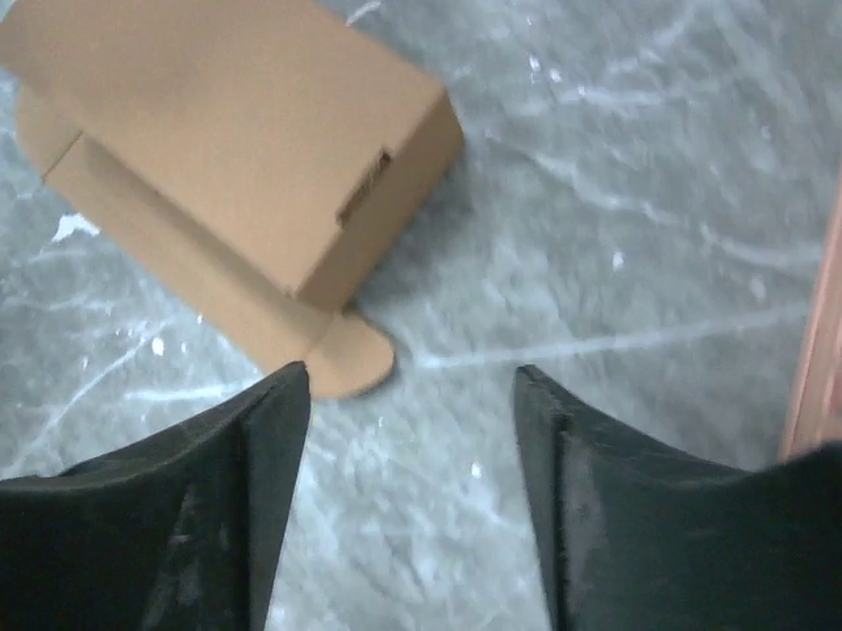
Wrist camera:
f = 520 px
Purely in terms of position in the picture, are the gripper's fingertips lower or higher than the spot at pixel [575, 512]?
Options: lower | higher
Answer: higher
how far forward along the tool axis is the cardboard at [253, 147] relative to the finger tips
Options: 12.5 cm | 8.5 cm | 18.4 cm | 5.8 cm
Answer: 8.5 cm
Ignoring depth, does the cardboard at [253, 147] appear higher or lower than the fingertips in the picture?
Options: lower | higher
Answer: higher
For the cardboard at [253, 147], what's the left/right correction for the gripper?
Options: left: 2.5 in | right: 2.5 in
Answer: left: 2.5 in
